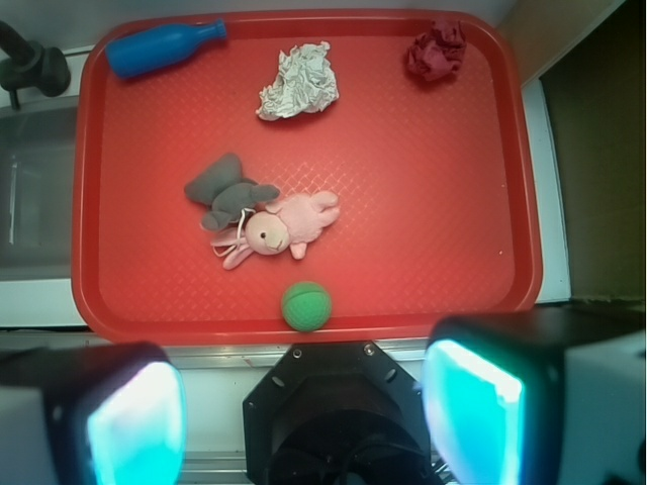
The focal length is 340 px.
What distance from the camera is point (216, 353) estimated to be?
0.300 meters

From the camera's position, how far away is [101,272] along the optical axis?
29.9cm

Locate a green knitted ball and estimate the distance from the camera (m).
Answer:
(306, 306), 0.270 m

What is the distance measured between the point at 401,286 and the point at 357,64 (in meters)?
0.216

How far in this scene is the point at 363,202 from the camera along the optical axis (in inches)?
12.02

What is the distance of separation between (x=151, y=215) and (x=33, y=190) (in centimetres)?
13.5

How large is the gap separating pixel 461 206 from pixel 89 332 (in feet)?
1.208

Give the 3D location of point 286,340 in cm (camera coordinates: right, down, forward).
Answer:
(-1.7, 7.8, 28.2)

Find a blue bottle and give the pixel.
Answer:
(164,46)

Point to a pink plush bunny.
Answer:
(285, 226)

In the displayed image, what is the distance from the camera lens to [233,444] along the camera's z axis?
0.971ft

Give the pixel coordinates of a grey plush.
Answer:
(224, 191)

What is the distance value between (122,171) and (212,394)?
0.223 m

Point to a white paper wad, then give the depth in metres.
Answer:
[296,82], 0.300 metres

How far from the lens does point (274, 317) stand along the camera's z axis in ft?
0.968

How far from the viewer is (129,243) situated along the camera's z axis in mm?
300

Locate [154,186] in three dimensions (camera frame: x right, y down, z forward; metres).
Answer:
(-0.142, -0.057, 0.305)

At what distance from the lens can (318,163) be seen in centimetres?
30.8

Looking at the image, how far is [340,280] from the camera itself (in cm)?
29.8
